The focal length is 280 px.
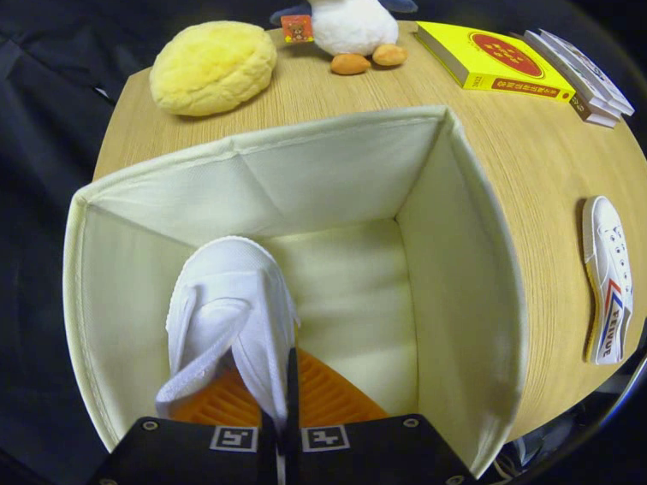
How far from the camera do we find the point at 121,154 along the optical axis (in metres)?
0.32

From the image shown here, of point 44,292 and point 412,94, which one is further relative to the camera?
point 44,292

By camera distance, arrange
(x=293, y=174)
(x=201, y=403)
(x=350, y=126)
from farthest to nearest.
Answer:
(x=293, y=174)
(x=350, y=126)
(x=201, y=403)

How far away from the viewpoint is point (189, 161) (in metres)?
0.11

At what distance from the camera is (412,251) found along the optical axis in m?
0.22

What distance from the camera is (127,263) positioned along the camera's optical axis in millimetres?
142

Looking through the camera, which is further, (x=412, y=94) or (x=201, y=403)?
(x=412, y=94)

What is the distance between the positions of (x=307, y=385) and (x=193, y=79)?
31.8 cm

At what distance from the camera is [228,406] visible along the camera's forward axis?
0.08m

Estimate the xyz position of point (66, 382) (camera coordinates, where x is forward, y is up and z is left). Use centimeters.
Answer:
(39.6, -43.4, 63.7)

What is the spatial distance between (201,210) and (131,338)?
0.10 m

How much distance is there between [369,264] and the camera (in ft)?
0.81

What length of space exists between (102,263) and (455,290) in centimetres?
19.9

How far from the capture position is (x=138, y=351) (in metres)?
0.13

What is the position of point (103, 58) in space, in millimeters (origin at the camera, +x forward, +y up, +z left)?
(388, 553, 532)

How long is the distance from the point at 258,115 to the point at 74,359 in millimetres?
336

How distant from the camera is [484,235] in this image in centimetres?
10.4
